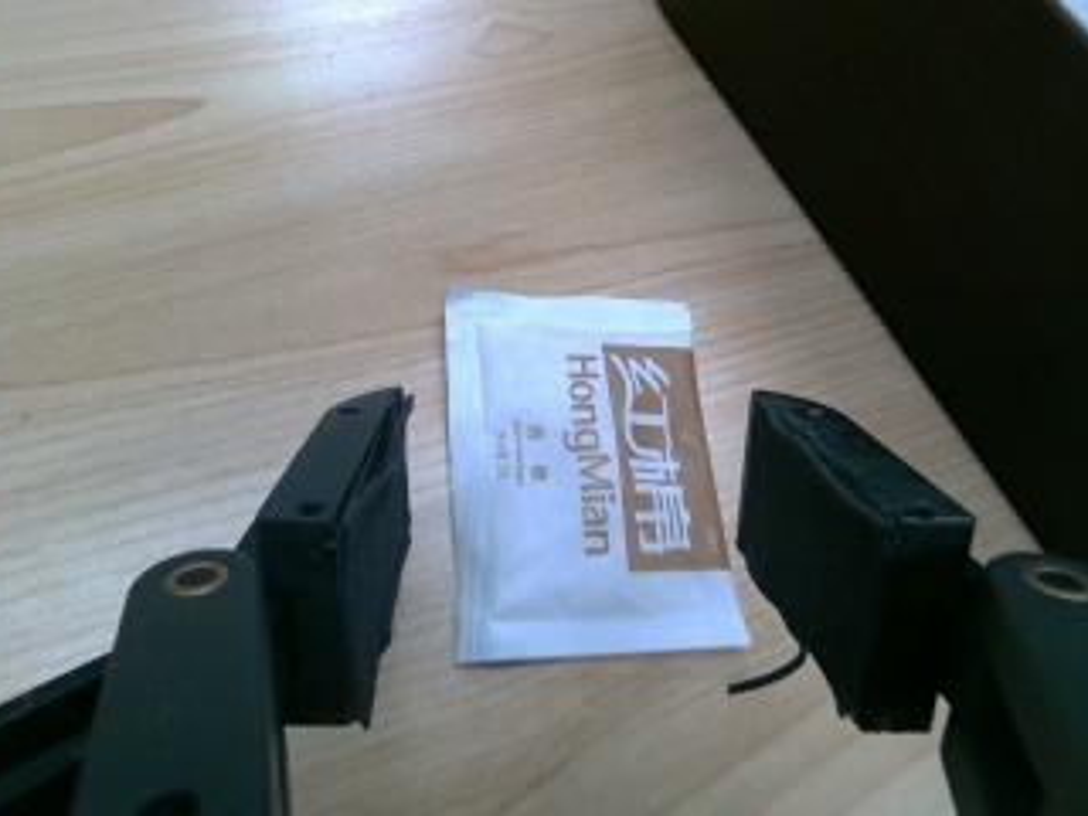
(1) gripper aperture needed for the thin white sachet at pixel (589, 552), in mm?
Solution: 48
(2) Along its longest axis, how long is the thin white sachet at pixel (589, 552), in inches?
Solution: 3
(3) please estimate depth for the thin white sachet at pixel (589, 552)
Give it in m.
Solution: 0.13
